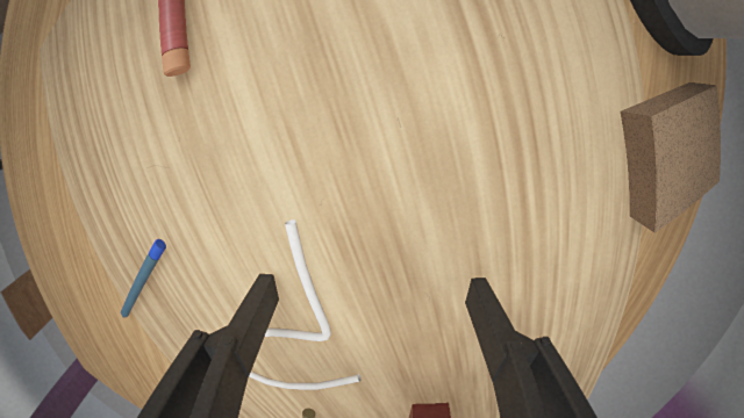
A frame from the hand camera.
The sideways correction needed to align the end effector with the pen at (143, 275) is 16.0 centimeters left.
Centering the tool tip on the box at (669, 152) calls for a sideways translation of 14.9 centimeters right.
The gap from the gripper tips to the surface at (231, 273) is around 8.4 centimeters.
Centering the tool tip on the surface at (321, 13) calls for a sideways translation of 2.2 centimeters left.
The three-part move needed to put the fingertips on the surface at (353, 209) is 0.9 centimeters left, 4.5 centimeters up and 0.6 centimeters forward.
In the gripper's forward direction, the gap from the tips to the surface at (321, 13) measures 1.1 centimeters.
